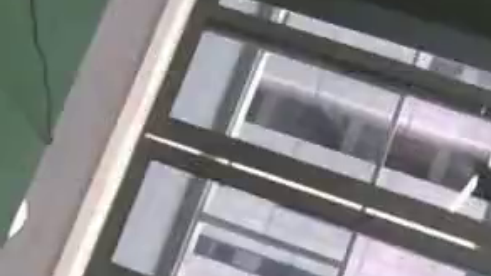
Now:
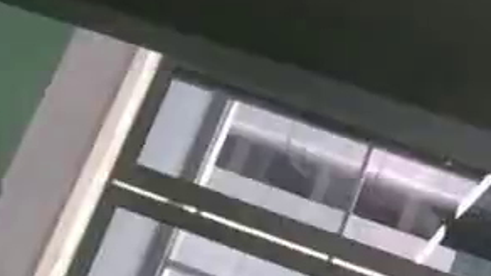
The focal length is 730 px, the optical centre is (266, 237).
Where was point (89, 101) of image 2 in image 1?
[121, 56]
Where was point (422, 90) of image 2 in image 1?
[481, 17]
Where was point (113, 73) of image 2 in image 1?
[144, 26]
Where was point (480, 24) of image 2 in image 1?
out of view
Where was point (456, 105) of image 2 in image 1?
out of view
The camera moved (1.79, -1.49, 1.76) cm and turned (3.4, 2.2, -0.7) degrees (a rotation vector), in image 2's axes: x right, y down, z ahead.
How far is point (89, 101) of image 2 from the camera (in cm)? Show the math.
In image 1: (121, 56)
Lens distortion: small
With the camera's turn undone = (121, 56) rotated by (-3.4, -2.2, 0.7) degrees = (96, 98)
Disparity in x = 96 - 89 = 7 px, too small to triangulate
Estimated depth ≈ 273.1 cm
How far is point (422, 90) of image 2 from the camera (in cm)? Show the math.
In image 1: (481, 17)
Lens distortion: small
With the camera's turn undone = (481, 17) rotated by (-3.4, -2.2, 0.7) degrees = (450, 68)
Disparity in x = 450 - 422 = 28 px
Pixels from centre = 450 - 266 = 184 px
Depth = (focal length × move right - pixels from centre × move ahead) / disparity = (730 × 1.79 - 184 × 1.76) / 28 = (1306.7 - 323.84) / 28 = 982.86 / 28 = 35.1 cm
